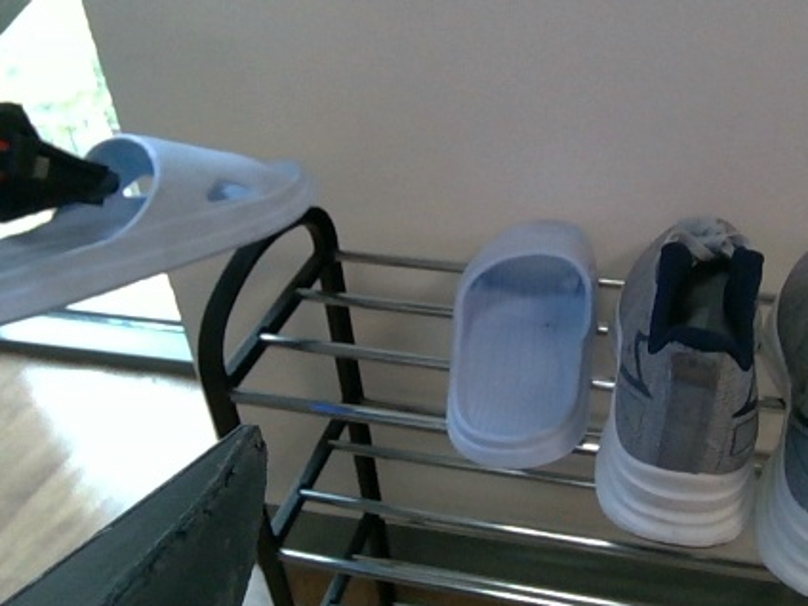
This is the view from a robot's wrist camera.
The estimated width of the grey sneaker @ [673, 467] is 0.074 metres.
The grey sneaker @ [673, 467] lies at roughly 0.361 metres from the camera.
